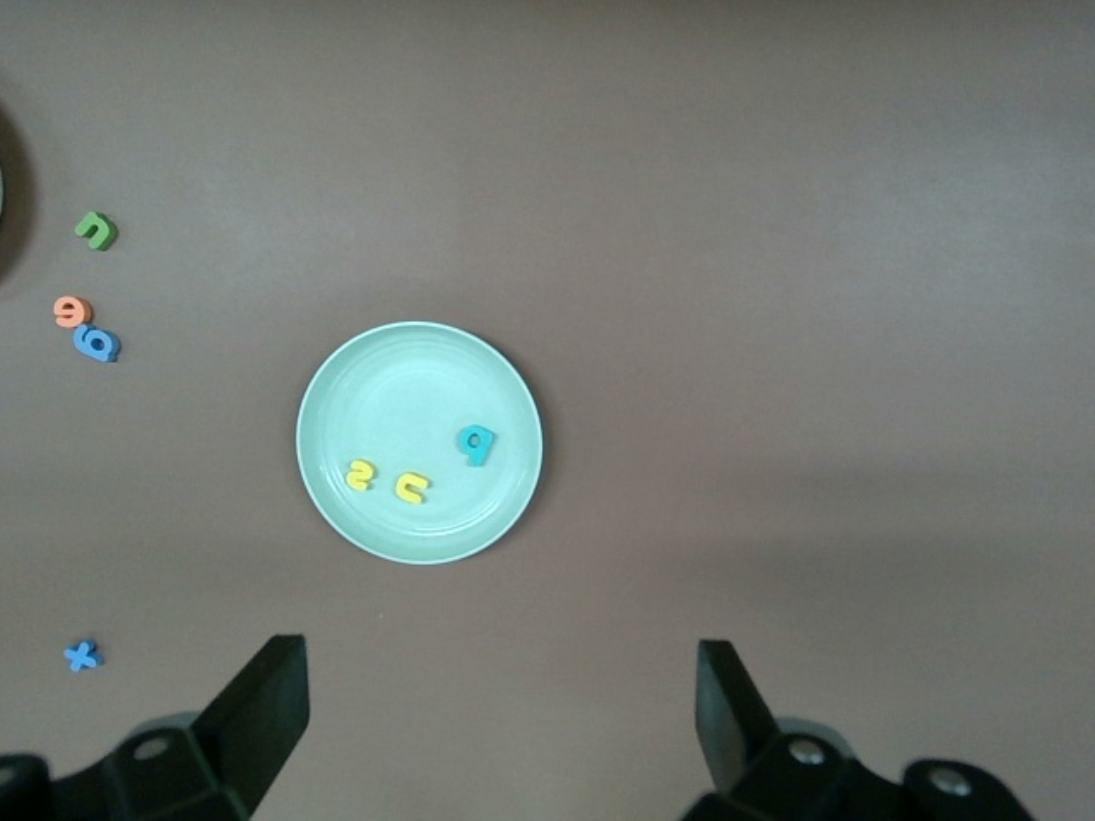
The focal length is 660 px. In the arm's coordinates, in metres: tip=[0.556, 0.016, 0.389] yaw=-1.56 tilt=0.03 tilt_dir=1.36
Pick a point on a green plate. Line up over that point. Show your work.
Green plate: at (404, 385)
Where the gripper would land: (549, 433)
Offset right in the image ≈ -0.119 m
Offset up in the image ≈ 0.042 m
Image right, in the arm's axes = (cos(yaw), sin(yaw)) = (cos(-1.56), sin(-1.56)) = (0.011, -1.000)
Image up, in the arm's axes = (-sin(yaw), cos(yaw)) = (1.000, 0.011)
Move = offset right · image right + offset up · image up = -0.119 · (0.011, -1.000) + 0.042 · (1.000, 0.011) = (0.041, 0.119) m
Goal = tip + move = (0.556, 0.016) + (0.041, 0.119) = (0.597, 0.135) m
Length of the move = √(0.041² + 0.119²) = 0.126 m
Lined up to begin with (within 0.02 m)? 0.126 ≥ 0.02, so no
